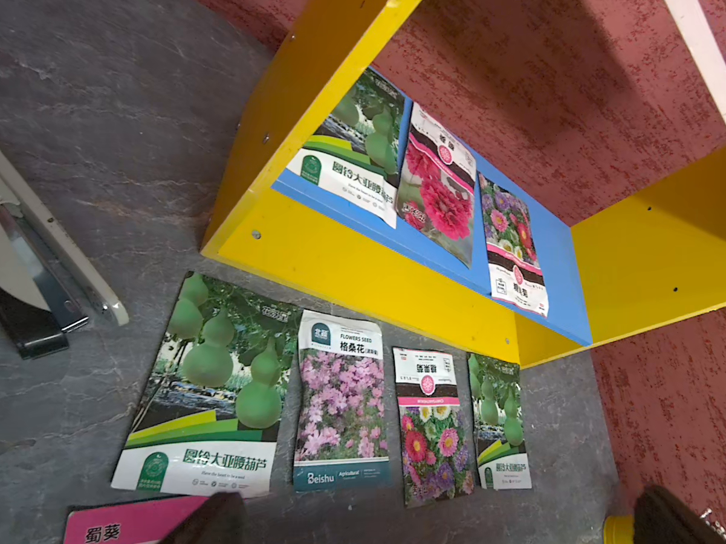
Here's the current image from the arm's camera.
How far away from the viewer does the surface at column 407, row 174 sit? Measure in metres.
It's roughly 0.422 metres from the lens.
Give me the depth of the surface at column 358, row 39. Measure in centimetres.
Approximately 23.3 centimetres.
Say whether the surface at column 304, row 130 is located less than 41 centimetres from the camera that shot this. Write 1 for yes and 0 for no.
1
